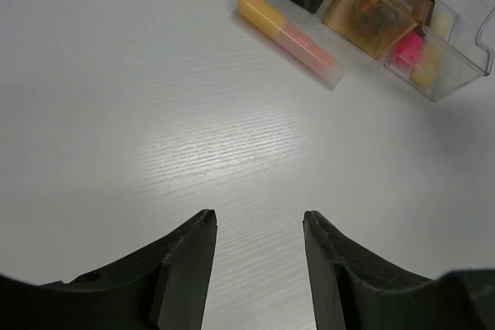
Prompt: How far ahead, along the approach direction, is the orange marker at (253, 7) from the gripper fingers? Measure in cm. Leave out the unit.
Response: 22.0

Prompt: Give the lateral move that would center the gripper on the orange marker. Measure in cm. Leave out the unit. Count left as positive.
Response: 0.9

